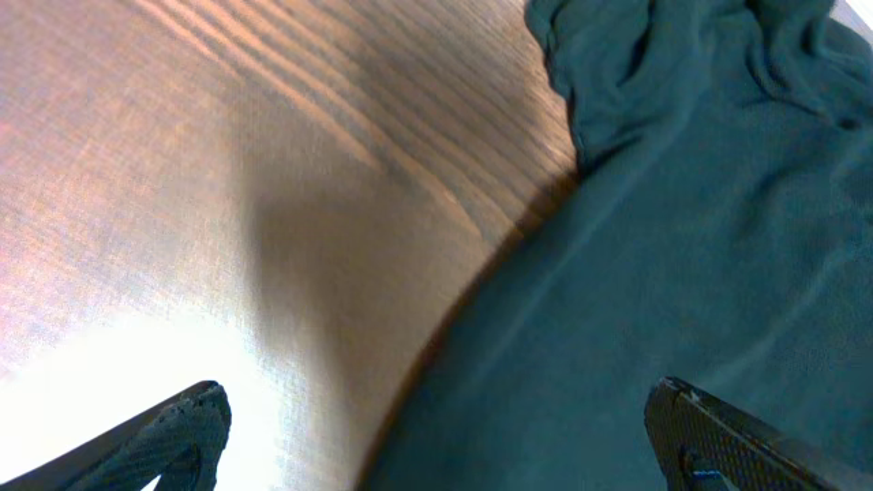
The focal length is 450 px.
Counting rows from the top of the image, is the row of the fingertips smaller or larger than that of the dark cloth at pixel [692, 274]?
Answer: larger
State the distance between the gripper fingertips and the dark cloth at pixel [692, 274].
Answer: 0.252 metres
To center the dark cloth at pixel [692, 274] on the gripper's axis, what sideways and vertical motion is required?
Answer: right 0.164 metres; down 0.070 metres
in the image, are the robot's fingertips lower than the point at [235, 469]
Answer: no
